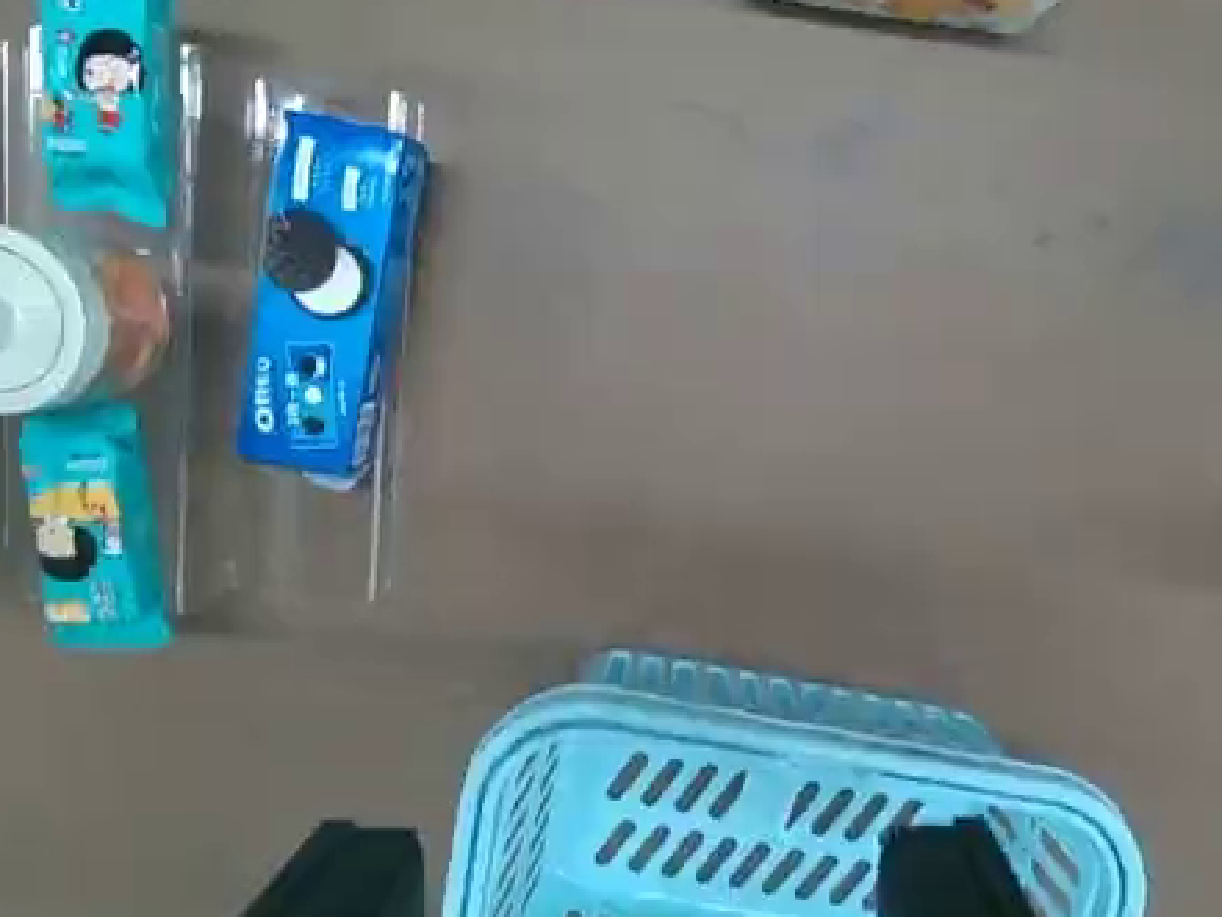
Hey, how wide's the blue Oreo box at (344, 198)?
7.0 centimetres.
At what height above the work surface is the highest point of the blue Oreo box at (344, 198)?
8.3 centimetres.
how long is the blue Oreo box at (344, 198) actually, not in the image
17.5 centimetres.
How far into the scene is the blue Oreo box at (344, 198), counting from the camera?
52.3 centimetres.
